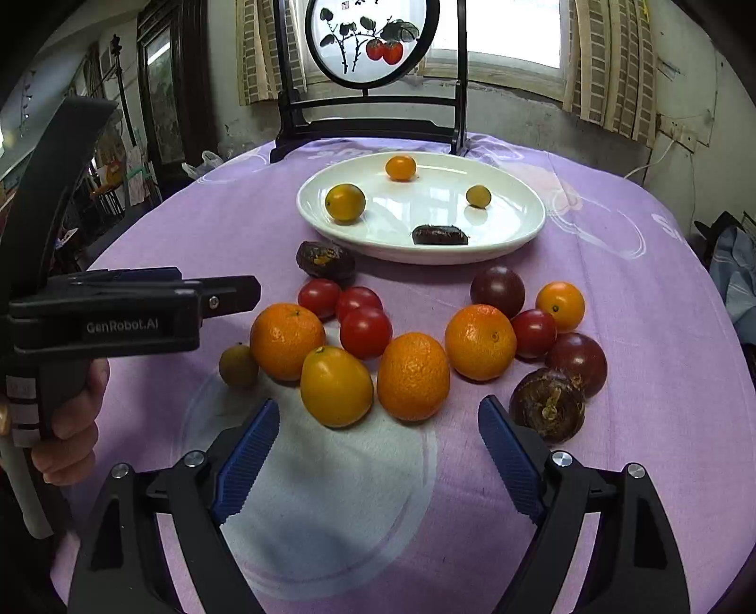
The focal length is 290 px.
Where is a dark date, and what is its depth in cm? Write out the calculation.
Location: (439, 234)
Endpoints: (411, 234), (465, 234)
Size in the image = 465 - 411 = 54 px
Real size ≈ 4.0 cm
Distance = focal length * real size / size in the image = 290 * 4.0 / 54 = 21.5 cm
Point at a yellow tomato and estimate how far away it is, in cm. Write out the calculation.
Location: (335, 387)
Endpoints: (306, 358), (364, 416)
Size in the image = sqrt((364 - 306)^2 + (416 - 358)^2) = 82 px
Real size ≈ 4.1 cm
Distance = focal length * real size / size in the image = 290 * 4.1 / 82 = 14.5 cm
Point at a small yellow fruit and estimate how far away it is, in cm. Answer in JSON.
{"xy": [477, 196], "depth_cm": 28.2}
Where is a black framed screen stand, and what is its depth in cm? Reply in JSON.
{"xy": [369, 127], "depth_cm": 44.8}
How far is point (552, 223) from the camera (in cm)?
27.5
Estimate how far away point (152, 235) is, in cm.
31.9
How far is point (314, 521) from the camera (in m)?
0.116
